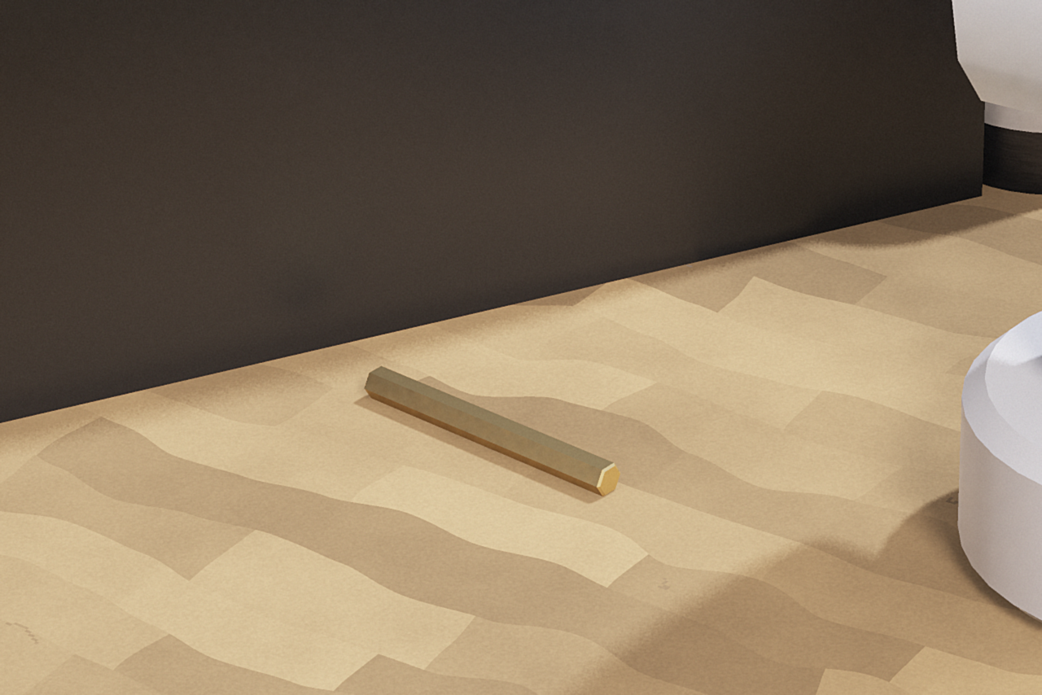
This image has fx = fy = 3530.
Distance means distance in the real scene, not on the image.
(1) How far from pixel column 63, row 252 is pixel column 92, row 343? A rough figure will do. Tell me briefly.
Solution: Roughly 2 cm in a straight line.
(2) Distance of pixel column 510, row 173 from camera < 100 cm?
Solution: yes
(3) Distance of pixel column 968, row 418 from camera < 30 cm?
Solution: no
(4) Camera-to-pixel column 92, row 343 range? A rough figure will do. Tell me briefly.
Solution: Roughly 70 cm.
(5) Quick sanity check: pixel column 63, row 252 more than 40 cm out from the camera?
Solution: yes
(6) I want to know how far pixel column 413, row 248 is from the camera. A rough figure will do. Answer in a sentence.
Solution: It's about 72 cm away.
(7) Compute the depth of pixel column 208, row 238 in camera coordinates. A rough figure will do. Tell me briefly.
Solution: About 70 cm from the camera.
